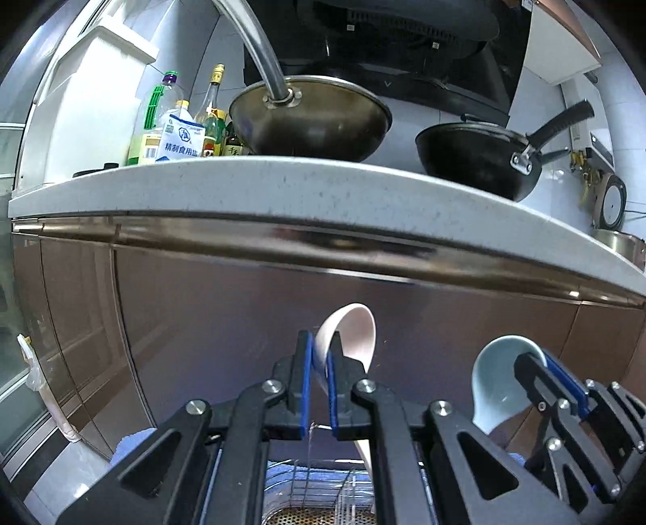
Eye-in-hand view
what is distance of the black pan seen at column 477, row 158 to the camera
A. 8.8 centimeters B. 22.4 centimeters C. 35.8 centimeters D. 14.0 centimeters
C.
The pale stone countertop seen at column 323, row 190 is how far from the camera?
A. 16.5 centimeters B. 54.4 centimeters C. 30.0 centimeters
A.
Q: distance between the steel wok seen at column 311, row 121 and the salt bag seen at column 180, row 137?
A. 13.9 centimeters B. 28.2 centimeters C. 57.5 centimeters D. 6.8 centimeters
B.
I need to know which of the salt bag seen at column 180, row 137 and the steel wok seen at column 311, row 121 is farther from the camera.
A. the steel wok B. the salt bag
B.
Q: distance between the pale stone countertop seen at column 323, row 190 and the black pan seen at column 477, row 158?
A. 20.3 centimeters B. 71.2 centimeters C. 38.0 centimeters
C.
